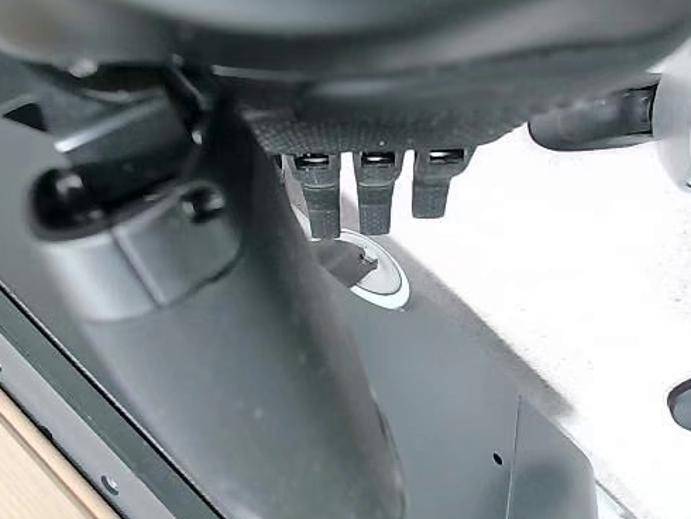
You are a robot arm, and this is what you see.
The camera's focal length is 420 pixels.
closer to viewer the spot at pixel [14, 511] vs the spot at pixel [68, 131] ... the spot at pixel [68, 131]
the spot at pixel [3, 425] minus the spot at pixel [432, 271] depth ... -33.1 cm
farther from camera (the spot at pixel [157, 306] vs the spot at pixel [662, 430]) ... the spot at pixel [662, 430]
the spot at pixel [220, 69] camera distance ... 5.2 cm
